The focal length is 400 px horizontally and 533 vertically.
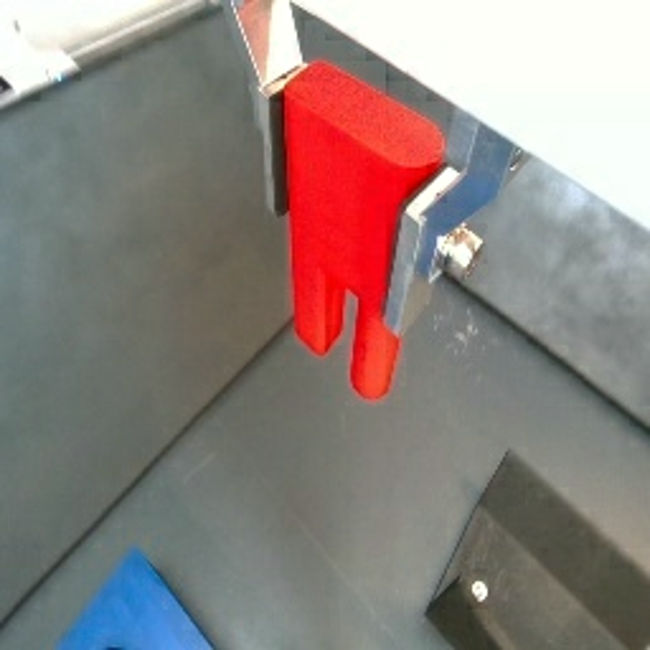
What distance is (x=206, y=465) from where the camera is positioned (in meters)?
0.33

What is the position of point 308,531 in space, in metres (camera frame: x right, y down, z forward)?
(-0.007, 0.118, 0.305)

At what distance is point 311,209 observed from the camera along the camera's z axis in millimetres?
140

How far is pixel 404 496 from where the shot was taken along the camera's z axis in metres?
0.32

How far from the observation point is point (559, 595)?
0.28 m

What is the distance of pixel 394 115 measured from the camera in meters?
0.12

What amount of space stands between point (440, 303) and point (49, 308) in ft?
1.14

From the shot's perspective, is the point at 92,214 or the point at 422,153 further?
the point at 92,214

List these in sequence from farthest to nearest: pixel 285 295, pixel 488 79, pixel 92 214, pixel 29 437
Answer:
pixel 285 295 > pixel 92 214 > pixel 29 437 > pixel 488 79

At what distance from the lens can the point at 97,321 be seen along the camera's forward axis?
293 millimetres

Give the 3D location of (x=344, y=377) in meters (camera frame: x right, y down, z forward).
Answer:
(0.025, 0.035, 0.372)

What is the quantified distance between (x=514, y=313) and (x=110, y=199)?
1.217 ft

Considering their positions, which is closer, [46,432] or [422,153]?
[422,153]

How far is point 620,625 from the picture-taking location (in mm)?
270

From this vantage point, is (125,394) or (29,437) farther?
(125,394)

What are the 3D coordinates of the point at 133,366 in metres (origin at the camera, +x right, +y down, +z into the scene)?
(-0.143, 0.023, 0.308)

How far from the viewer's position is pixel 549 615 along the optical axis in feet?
0.91

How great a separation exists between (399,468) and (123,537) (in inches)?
8.67

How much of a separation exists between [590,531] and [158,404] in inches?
12.93

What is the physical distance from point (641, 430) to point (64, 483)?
1.572 feet

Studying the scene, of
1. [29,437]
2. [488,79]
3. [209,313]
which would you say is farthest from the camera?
[209,313]

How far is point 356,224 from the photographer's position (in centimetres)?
12.7

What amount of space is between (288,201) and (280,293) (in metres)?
0.24
